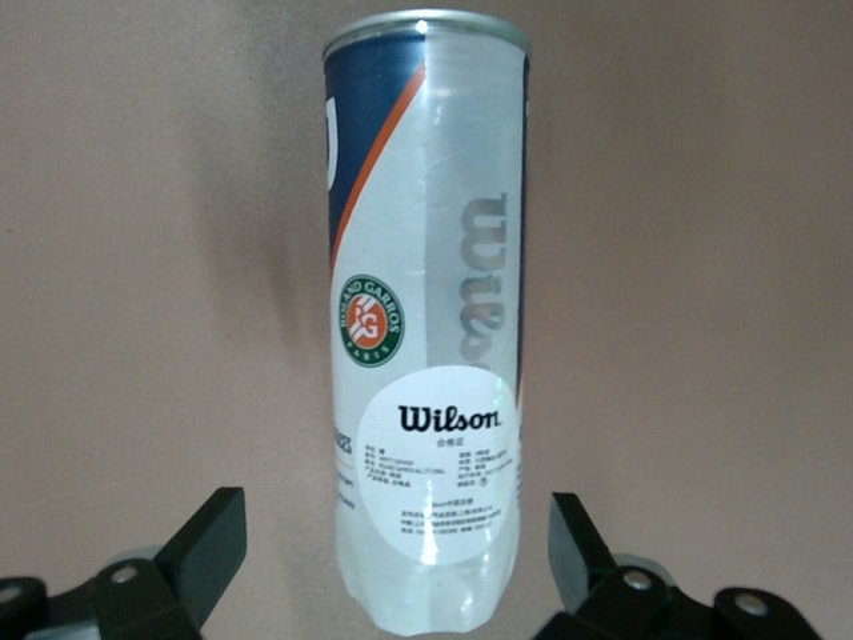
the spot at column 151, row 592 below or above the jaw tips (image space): below
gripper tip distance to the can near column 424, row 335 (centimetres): 6
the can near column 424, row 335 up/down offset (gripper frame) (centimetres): 6 up
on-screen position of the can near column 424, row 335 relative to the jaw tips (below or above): above
